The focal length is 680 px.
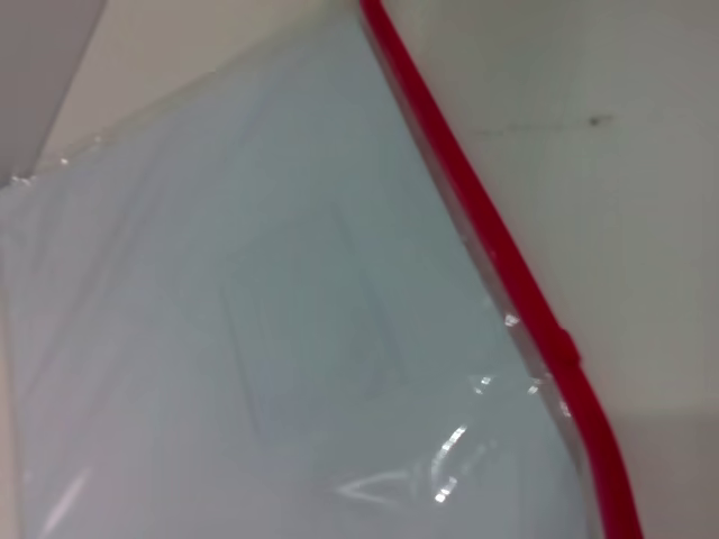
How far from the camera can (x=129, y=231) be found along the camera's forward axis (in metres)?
0.350

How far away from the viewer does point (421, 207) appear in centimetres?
29.1

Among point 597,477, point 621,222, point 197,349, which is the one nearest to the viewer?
point 597,477

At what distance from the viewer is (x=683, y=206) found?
0.822ft

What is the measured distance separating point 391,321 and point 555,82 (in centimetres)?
12.5

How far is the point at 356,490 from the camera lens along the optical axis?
0.250 m

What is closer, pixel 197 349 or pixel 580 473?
pixel 580 473

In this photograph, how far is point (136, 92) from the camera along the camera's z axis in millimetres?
399

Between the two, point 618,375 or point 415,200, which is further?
point 415,200

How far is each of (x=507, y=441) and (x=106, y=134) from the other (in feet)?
0.929

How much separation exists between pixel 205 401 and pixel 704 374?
190mm

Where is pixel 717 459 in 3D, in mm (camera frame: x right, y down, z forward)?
(112, 58, 212)

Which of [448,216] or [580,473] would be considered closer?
[580,473]

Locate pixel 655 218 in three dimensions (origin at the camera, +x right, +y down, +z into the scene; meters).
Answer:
(0.111, -0.020, 0.252)

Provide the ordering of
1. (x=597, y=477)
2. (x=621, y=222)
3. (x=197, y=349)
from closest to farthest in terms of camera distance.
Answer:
(x=597, y=477) → (x=621, y=222) → (x=197, y=349)

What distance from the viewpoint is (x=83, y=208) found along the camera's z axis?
369mm

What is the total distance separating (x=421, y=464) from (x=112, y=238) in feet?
0.660

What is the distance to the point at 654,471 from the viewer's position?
21.7 cm

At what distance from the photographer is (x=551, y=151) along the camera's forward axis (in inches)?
11.06

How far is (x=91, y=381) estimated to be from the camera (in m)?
0.319

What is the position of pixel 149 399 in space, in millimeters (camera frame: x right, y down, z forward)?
(-89, 56, 302)

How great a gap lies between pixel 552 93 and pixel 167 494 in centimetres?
23.1

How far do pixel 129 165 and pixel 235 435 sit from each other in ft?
0.563
